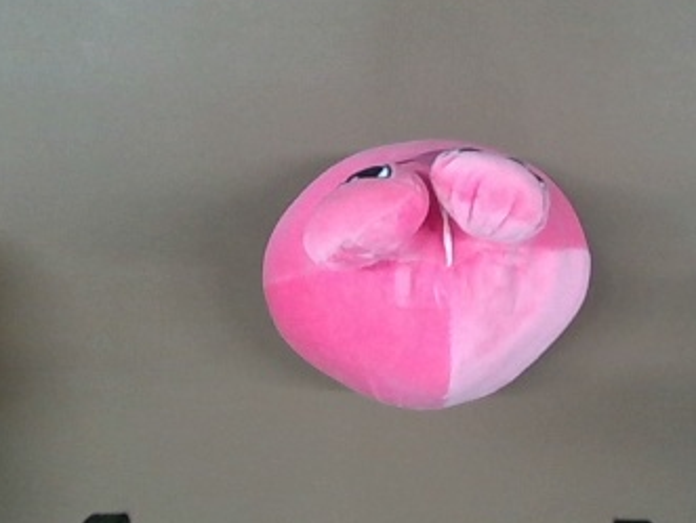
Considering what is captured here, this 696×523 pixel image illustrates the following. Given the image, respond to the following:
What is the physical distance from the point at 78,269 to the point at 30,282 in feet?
0.111

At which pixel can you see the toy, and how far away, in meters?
(425, 272), 0.385 meters

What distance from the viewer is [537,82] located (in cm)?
50.5

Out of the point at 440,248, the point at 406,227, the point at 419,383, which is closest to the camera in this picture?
the point at 406,227

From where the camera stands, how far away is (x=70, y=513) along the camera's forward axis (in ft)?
1.949

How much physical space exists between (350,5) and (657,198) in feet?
0.762

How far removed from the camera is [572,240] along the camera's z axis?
1.403 ft

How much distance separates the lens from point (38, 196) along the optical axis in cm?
55.0

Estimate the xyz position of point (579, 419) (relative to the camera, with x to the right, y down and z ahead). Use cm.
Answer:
(15.9, 10.8, 54.6)

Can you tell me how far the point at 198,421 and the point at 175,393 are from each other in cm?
2.5

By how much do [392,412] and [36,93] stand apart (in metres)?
0.311

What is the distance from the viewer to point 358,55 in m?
0.513

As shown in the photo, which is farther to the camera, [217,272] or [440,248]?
[217,272]

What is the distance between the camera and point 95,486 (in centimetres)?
58.8

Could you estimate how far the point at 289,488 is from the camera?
0.575 metres

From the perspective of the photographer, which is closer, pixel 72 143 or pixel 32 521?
pixel 72 143

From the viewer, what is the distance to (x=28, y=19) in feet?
1.732

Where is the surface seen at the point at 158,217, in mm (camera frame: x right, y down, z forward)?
(-122, -29, 545)
